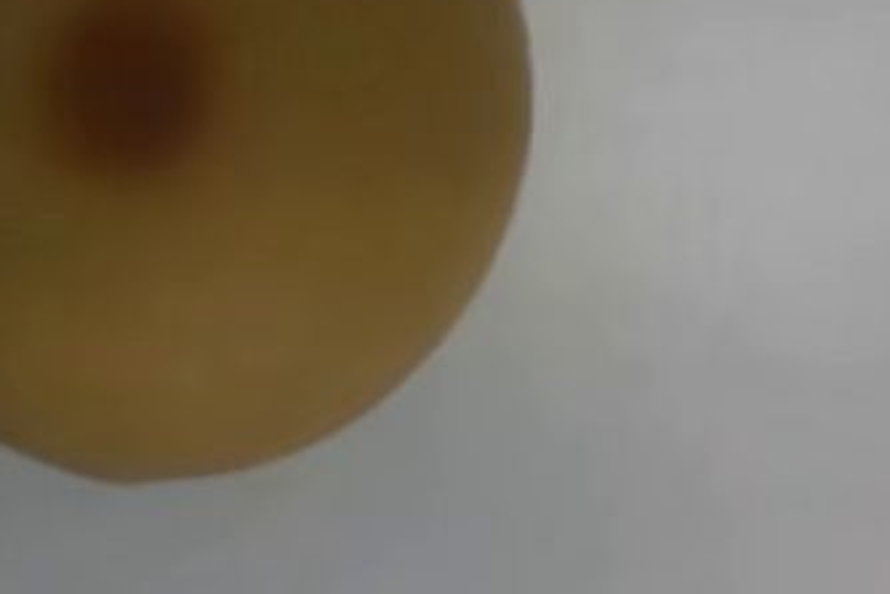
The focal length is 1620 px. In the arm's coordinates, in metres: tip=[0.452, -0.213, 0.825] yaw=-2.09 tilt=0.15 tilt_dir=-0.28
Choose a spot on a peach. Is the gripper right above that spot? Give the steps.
Peach: pixel (195, 150)
Spot straight below the gripper: (269, 417)
Error right in the image ≈ -0.007 m
Error up in the image ≈ 0.024 m
Image right, in the arm's axes = (cos(yaw), sin(yaw)) = (cos(-2.09), sin(-2.09)) = (-0.496, -0.868)
Image up, in the arm's axes = (-sin(yaw), cos(yaw)) = (0.868, -0.496)
Move = error right × image right + error up × image up = -0.007 × (-0.496, -0.868) + 0.024 × (0.868, -0.496) = (0.024, -0.006) m
New position = tip + move = (0.452, -0.213) + (0.024, -0.006) = (0.476, -0.219) m
Distance to move = √(0.024² + (-0.006)²) = 0.025 m
Lined up (within 0.02 m)? 0.025 ≥ 0.02, so no
